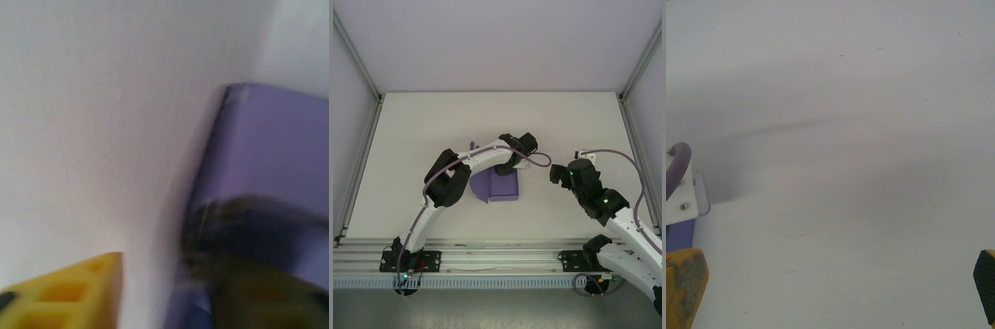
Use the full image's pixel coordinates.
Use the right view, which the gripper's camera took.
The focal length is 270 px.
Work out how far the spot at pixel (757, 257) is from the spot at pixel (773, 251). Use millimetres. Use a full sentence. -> Between the spot at pixel (757, 257) and the spot at pixel (773, 251), the distance is 17 mm.
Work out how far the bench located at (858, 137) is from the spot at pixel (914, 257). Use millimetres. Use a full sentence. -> Between the bench located at (858, 137) and the spot at pixel (914, 257), the distance is 139 mm.
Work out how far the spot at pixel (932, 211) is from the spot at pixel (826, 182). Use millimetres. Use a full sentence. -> Between the spot at pixel (932, 211) and the spot at pixel (826, 182), the distance is 110 mm.
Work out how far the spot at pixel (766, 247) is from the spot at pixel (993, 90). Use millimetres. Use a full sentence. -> Between the spot at pixel (766, 247) and the spot at pixel (993, 90), the distance is 301 mm.
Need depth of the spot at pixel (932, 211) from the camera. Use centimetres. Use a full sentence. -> The spot at pixel (932, 211) lies at roughly 25 cm from the camera.
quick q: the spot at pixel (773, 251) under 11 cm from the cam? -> Nope
